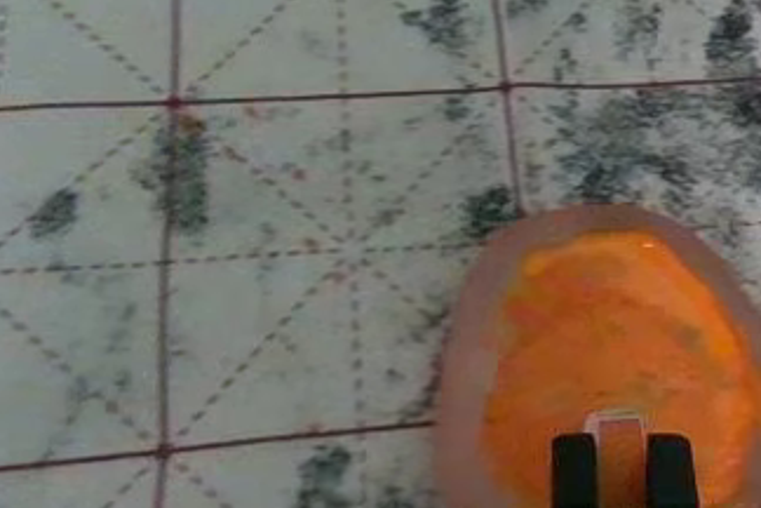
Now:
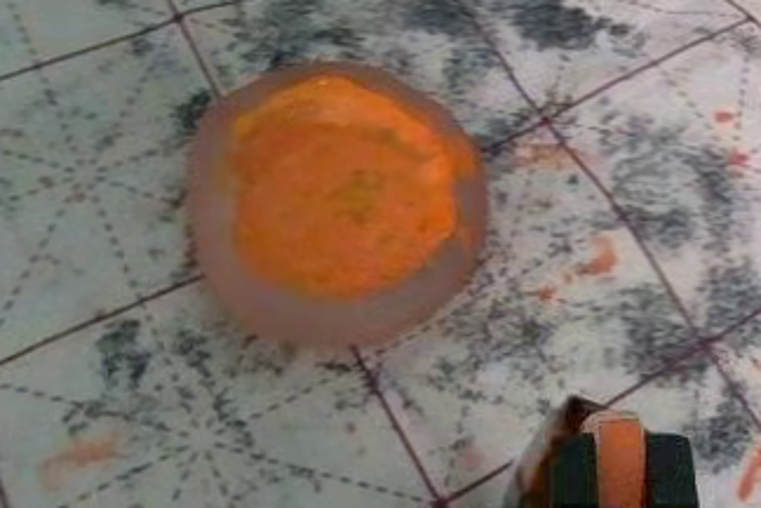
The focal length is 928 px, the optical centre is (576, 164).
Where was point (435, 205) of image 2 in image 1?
[720, 453]
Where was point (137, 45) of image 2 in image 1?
[452, 106]
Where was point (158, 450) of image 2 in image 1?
out of view
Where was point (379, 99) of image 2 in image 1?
[697, 288]
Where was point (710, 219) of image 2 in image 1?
out of view
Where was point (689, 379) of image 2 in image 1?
out of view
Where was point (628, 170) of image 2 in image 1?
out of view
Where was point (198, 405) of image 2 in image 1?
out of view
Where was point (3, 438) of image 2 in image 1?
out of view
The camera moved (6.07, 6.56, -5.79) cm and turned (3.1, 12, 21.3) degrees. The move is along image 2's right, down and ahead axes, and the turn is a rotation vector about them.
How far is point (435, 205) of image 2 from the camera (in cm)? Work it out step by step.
In image 1: (720, 453)
Lens distortion: small
Without the rotation = (720, 453) rotated by (-3.1, -12, -21.3) degrees = (633, 464)
Parallax in y = 464 - 205 = 259 px
Pixels from centre = 464 - 164 = 300 px
Depth = (focal length * move down - pixels from centre * move ahead) / parallax = (928 * 6.56 - 300 * (-5.79)) / 259 = (6087.68 - (-1737)) / 259 = 7824.68 / 259 = 30.2 cm
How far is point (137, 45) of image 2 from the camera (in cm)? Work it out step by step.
In image 1: (452, 106)
Lens distortion: small
Without the rotation = (452, 106) rotated by (-3.1, -12, -21.3) degrees = (246, 242)
Parallax in y = 242 - 45 = 197 px
Pixels from centre = 242 - 164 = 78 px
Depth = (focal length * move down - pixels from centre * move ahead) / parallax = (928 * 6.56 - 78 * (-5.79)) / 197 = (6087.68 - (-451.62)) / 197 = 6539.3 / 197 = 33.2 cm
